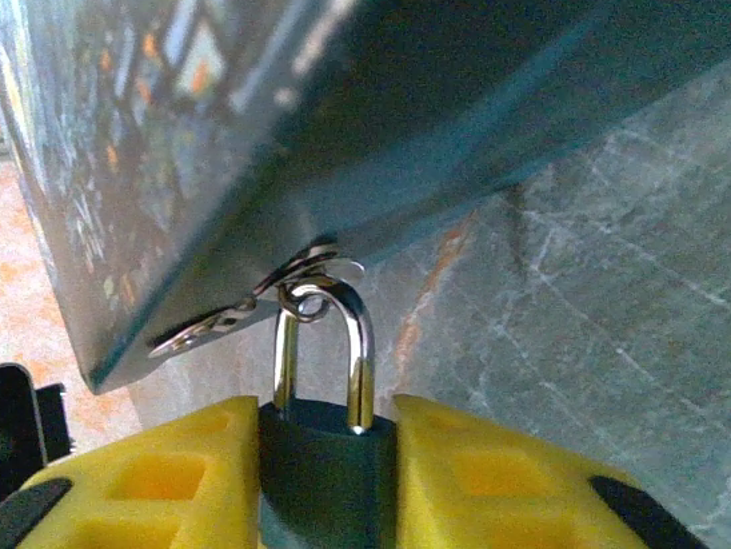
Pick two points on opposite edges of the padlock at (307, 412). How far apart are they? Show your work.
Real size: about 1.9 cm
Opposite edges: (260, 413), (372, 411)
Apparent size = sqrt((372 - 260)^2 + (413 - 411)^2) = 112 px
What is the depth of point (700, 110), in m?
0.074
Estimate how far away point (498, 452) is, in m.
0.071
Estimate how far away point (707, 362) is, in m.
0.081
